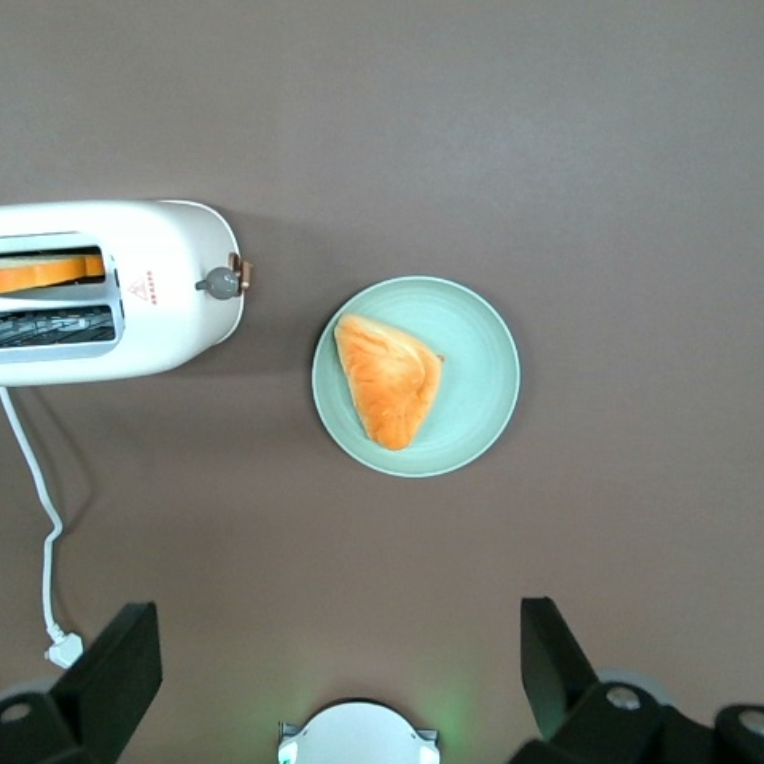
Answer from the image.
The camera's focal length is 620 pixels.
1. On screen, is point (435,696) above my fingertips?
no
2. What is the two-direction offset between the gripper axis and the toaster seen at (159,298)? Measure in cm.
left by 15.2cm, then up by 7.7cm
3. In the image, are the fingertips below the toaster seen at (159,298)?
yes
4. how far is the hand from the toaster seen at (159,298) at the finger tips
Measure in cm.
33.9cm
